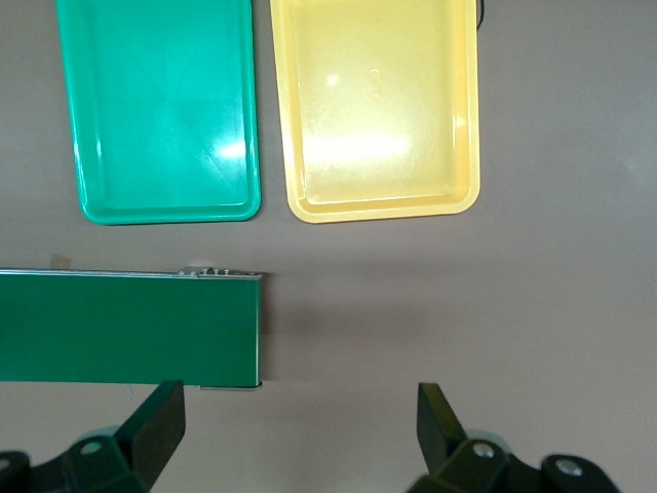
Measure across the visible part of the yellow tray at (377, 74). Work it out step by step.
Real span ~ 26.5 cm
Edge pixels: (280, 111), (477, 107)
Apparent span = sqrt((477 - 280)**2 + (111 - 107)**2) = 197 px
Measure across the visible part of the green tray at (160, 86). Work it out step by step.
Real span ~ 25.2 cm
Edge pixels: (70, 114), (254, 105)
Apparent span = sqrt((254 - 70)**2 + (114 - 105)**2) = 184 px
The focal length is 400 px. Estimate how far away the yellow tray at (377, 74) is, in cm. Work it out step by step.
Depth = focal length * real span / apparent span = 400 * 26.5 / 197 = 53.8 cm
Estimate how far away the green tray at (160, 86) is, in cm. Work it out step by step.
Depth = focal length * real span / apparent span = 400 * 25.2 / 184 = 54.8 cm
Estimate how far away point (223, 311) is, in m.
0.53
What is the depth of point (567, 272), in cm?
58.5
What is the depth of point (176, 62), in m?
0.55
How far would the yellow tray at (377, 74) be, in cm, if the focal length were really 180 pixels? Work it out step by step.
Depth = focal length * real span / apparent span = 180 * 26.5 / 197 = 24.2 cm
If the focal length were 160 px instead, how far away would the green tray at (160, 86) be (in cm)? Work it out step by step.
Depth = focal length * real span / apparent span = 160 * 25.2 / 184 = 21.9 cm
